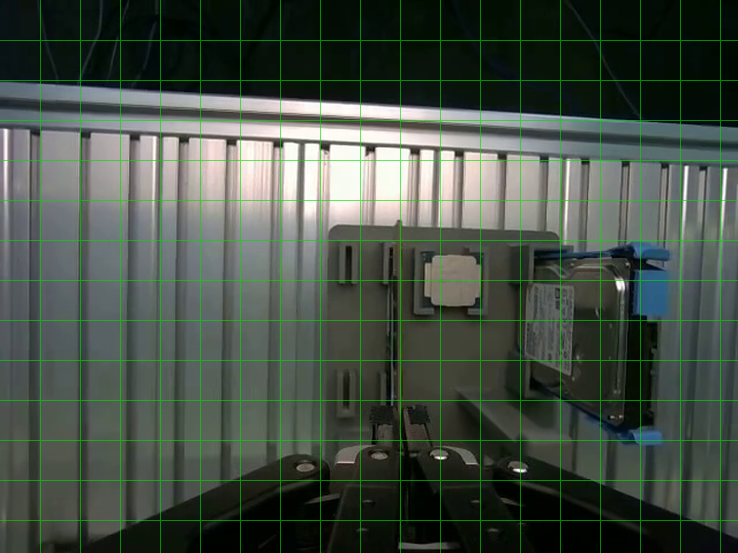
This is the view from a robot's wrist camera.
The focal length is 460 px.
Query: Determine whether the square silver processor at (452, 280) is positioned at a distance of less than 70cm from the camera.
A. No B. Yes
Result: B
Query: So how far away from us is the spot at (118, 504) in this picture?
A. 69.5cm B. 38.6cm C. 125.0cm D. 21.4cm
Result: B
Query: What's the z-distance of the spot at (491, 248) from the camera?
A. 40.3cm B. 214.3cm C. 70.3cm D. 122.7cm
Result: A
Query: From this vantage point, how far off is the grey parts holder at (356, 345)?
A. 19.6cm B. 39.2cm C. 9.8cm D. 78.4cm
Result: B
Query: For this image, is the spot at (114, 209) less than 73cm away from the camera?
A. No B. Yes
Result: B
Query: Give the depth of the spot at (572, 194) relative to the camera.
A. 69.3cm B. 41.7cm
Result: B
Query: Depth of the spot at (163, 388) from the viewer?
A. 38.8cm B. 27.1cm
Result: A
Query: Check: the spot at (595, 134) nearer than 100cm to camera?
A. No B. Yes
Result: B
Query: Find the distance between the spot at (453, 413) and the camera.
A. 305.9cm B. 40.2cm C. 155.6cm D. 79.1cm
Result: B
